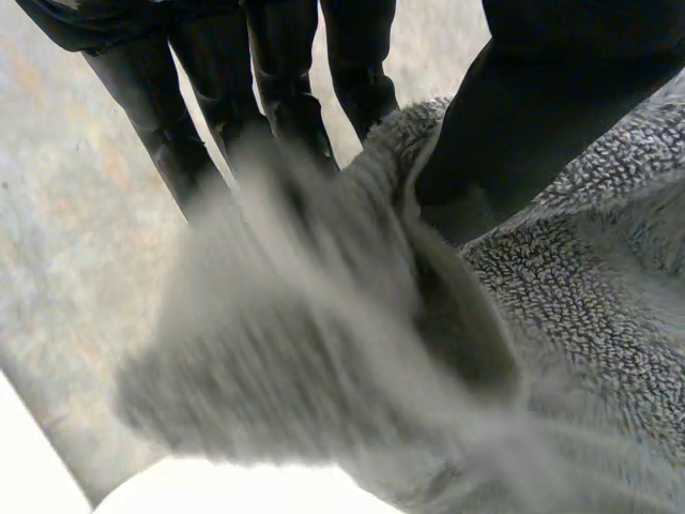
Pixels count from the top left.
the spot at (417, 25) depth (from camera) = 75.2 cm.
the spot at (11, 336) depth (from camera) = 59.7 cm.
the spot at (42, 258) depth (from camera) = 60.4 cm.
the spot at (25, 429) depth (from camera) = 58.5 cm.
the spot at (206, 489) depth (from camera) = 50.5 cm.
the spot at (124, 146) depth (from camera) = 62.7 cm.
